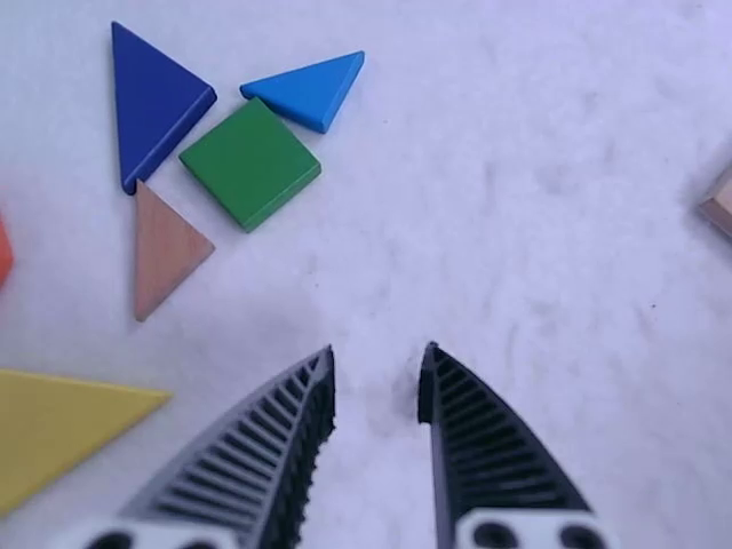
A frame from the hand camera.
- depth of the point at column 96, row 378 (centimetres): 17
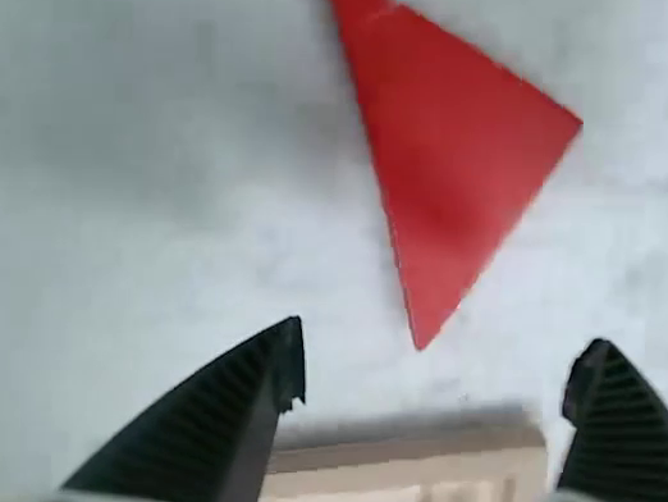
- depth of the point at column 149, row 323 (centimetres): 16
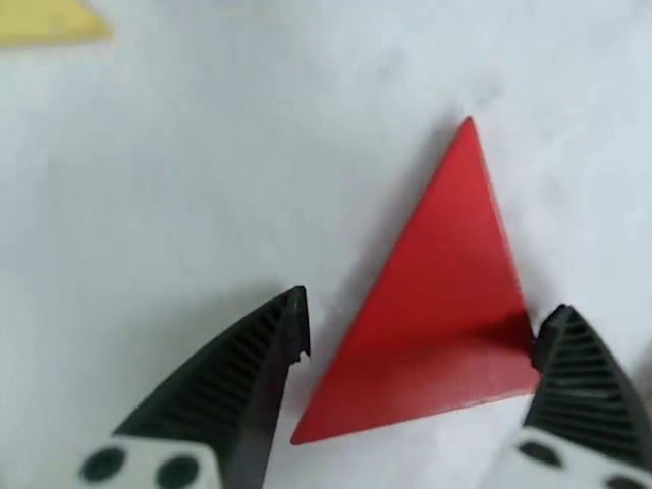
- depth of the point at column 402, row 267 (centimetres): 13
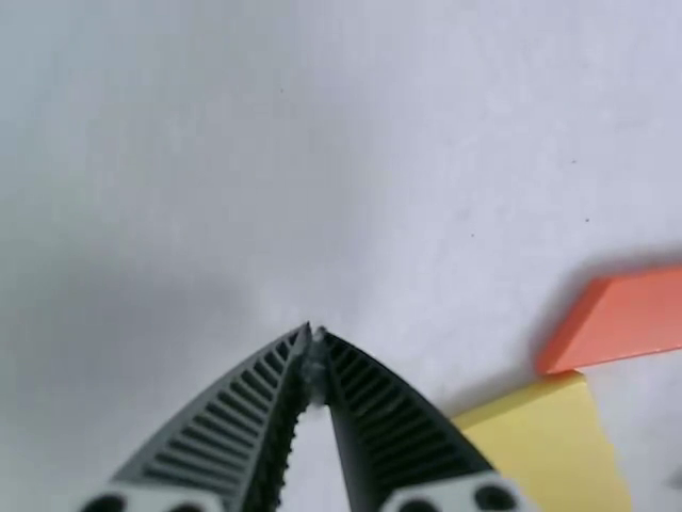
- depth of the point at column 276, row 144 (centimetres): 15
